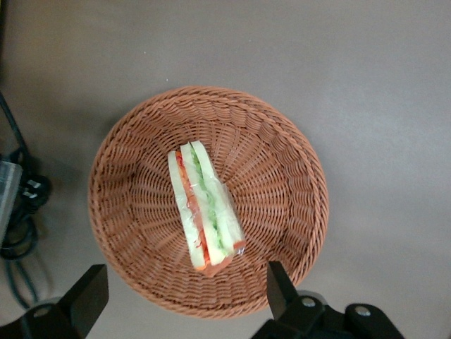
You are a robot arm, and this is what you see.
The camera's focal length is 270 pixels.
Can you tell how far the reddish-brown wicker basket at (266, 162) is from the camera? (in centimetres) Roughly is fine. That's 35 centimetres.
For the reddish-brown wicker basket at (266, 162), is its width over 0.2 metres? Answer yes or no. yes
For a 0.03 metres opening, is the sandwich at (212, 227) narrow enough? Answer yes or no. no
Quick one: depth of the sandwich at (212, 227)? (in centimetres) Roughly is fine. Close to 27 centimetres.
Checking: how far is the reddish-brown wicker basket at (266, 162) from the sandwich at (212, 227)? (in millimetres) roughly 125 millimetres
